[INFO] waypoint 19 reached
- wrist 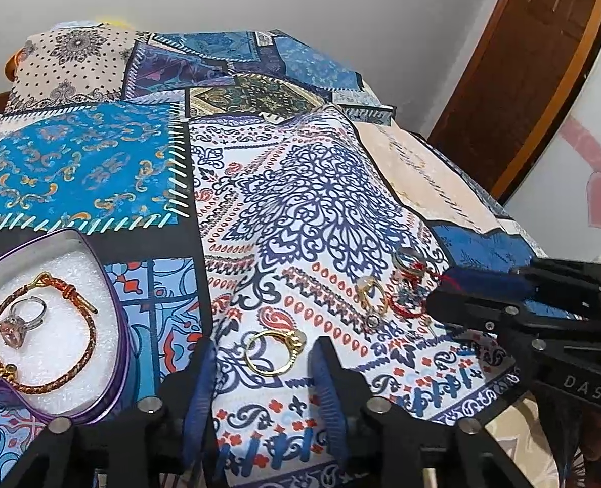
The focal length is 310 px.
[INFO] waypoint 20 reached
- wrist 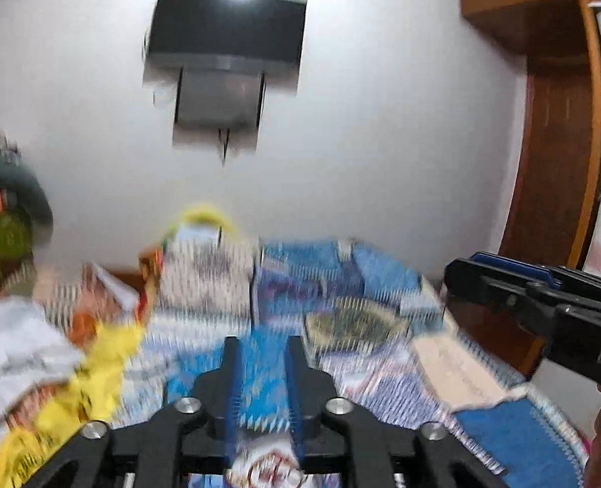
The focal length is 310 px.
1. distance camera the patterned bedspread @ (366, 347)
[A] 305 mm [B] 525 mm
[B] 525 mm
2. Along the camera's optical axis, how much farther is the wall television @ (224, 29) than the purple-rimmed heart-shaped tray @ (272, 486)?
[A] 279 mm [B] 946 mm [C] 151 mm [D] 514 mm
[B] 946 mm
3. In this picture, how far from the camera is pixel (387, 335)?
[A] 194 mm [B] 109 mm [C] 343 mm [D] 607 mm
[D] 607 mm
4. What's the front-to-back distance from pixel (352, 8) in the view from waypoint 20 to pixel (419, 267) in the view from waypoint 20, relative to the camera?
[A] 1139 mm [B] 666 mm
[B] 666 mm
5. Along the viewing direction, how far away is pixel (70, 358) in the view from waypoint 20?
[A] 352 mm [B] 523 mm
[B] 523 mm
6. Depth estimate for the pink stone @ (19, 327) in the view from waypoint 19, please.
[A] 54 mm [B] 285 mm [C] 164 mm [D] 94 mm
[D] 94 mm
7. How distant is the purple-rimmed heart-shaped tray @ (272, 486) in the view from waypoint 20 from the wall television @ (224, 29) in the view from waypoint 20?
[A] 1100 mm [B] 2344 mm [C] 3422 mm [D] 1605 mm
[D] 1605 mm
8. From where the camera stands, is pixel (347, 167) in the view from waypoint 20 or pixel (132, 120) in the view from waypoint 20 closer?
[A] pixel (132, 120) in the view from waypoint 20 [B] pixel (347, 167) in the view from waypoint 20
[A] pixel (132, 120) in the view from waypoint 20
